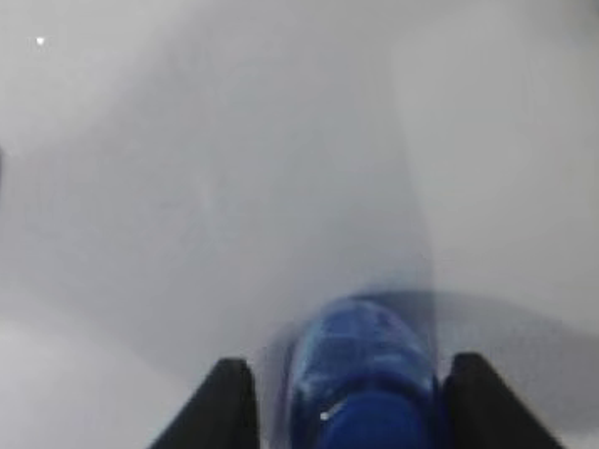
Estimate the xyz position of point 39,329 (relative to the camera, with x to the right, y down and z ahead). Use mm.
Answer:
(-40, 16, 130)

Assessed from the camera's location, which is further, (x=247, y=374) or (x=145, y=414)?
(x=145, y=414)

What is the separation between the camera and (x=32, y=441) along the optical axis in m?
0.133

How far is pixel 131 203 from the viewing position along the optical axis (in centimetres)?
12.7

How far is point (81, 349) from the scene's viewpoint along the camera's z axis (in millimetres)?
131

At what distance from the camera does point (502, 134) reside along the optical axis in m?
0.124

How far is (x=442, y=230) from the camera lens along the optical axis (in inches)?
5.00

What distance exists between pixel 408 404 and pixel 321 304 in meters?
0.036

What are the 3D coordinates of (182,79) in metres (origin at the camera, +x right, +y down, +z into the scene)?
(-0.017, -0.022, 0.124)

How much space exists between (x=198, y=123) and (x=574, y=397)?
74 millimetres

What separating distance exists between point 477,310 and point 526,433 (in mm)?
38

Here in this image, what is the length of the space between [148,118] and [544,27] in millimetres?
61

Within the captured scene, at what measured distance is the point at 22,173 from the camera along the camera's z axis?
126 millimetres

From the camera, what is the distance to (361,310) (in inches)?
4.83

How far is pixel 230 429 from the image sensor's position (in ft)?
0.316

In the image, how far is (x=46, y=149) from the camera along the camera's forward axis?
0.412ft

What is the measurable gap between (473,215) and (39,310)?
0.068 meters

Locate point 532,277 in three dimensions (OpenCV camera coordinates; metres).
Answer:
(0.037, 0.008, 0.128)
